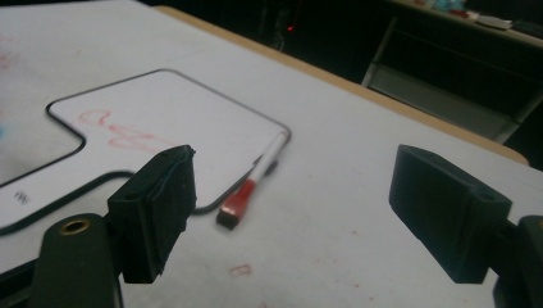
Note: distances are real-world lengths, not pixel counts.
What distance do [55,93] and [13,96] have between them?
1.32 inches

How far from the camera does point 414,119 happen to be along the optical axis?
0.417 m

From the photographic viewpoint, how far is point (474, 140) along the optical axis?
44.5cm

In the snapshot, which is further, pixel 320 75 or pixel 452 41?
pixel 452 41

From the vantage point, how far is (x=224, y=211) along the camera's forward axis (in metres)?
0.207

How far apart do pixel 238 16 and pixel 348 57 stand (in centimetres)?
68.6

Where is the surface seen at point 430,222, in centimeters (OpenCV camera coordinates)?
(4.6, 2.0, 8.0)

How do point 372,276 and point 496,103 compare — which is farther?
point 496,103

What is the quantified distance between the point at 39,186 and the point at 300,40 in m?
1.866

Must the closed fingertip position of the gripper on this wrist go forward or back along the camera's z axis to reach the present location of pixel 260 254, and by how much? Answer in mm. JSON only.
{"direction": "forward", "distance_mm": 83}

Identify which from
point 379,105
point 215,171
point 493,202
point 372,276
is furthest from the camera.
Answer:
point 379,105

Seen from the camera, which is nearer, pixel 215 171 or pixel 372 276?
pixel 372 276

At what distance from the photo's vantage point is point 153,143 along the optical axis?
0.836 ft

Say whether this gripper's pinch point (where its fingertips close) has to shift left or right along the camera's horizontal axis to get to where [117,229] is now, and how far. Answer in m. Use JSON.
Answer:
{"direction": "left", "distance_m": 0.044}

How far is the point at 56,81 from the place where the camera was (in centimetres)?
30.6

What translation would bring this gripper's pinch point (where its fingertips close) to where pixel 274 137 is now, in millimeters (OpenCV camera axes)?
(-5, -23, 186)

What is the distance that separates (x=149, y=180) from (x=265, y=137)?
22.8 centimetres

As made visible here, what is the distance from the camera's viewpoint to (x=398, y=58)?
1.527 metres

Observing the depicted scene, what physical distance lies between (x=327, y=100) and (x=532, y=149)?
152.5cm

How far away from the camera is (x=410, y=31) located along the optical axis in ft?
4.738

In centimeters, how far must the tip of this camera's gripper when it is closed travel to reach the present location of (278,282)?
10.5

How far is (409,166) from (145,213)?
0.079 metres

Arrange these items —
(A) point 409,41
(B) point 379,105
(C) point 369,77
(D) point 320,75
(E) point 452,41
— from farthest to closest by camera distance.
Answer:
(C) point 369,77 → (A) point 409,41 → (E) point 452,41 → (D) point 320,75 → (B) point 379,105

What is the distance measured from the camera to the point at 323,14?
1692mm

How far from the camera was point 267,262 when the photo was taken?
192 mm

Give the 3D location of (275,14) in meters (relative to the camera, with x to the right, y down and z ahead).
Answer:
(0.033, -0.909, 1.817)

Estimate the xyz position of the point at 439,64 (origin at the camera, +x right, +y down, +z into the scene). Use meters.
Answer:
(0.883, -0.464, 1.445)
